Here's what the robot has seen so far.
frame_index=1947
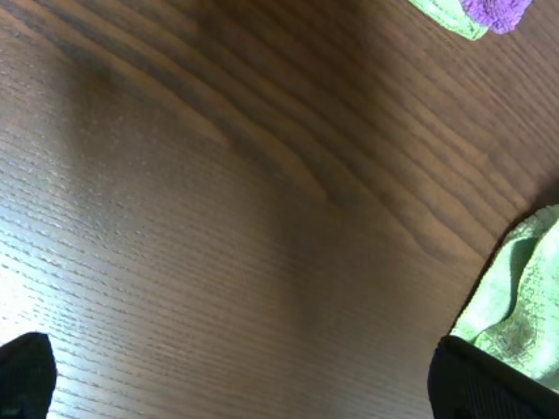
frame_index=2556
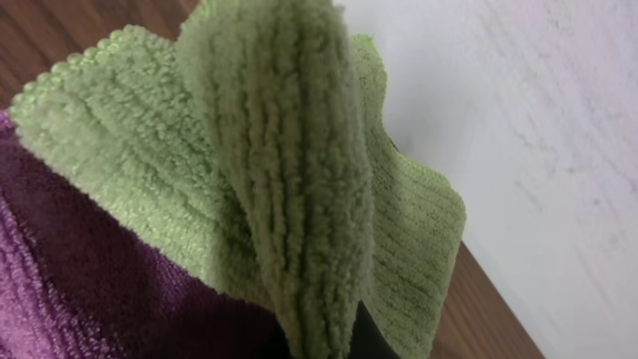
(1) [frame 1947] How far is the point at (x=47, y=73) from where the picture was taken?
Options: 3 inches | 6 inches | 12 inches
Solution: 6 inches
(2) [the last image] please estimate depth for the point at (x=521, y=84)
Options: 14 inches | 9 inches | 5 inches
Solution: 9 inches
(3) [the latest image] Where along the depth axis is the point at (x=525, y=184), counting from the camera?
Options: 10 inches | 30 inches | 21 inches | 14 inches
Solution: 10 inches
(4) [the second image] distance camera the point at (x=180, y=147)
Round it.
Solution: 3 inches.
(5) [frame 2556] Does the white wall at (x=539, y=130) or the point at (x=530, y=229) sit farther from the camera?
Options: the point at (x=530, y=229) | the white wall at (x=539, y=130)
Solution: the point at (x=530, y=229)
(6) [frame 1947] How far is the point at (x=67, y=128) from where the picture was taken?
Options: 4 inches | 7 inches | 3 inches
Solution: 7 inches
